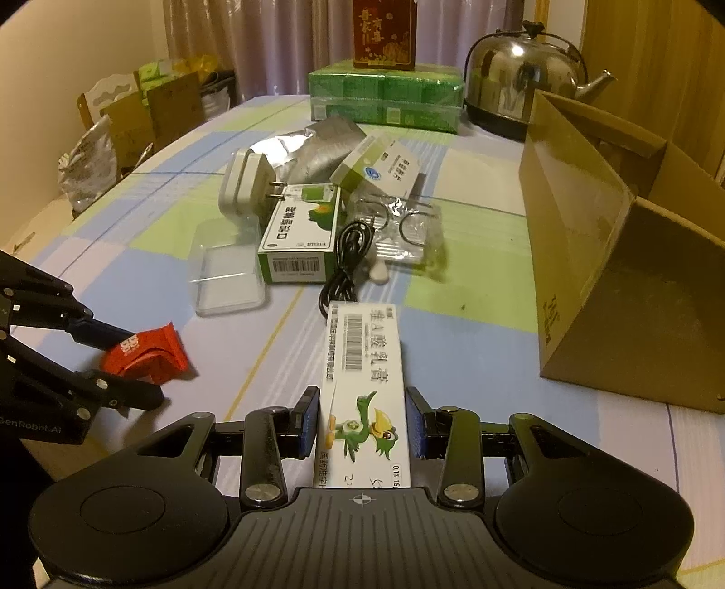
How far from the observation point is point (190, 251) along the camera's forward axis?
0.285m

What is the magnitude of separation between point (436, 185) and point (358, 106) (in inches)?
10.22

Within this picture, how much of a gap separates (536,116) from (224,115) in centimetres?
62.5

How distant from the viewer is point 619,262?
0.122 meters

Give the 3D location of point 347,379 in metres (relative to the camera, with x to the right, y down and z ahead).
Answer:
(-0.005, 0.028, 0.139)

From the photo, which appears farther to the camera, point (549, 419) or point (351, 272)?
point (351, 272)

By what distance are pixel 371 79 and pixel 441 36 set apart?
104.7 centimetres

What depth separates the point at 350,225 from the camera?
0.831 ft

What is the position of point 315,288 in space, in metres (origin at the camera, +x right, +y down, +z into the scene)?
(-0.033, -0.018, 0.250)

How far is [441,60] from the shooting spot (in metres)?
1.154

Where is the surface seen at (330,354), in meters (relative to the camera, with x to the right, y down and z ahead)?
(-0.013, 0.018, 0.148)

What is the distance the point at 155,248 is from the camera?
29.1 cm

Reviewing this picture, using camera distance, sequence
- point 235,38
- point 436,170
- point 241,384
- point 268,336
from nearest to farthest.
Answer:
point 241,384, point 268,336, point 436,170, point 235,38

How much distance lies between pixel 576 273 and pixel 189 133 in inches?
27.08

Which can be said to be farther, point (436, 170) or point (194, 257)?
point (436, 170)

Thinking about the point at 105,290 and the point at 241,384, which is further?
the point at 105,290

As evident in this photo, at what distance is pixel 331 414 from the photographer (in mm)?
129

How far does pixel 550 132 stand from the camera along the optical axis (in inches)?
9.29

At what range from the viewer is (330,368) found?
0.470 ft

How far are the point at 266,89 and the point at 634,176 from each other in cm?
165.0

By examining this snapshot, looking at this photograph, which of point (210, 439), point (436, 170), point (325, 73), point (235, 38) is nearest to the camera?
point (210, 439)

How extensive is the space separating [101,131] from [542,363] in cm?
134.7

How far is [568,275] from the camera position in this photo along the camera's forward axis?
174 millimetres
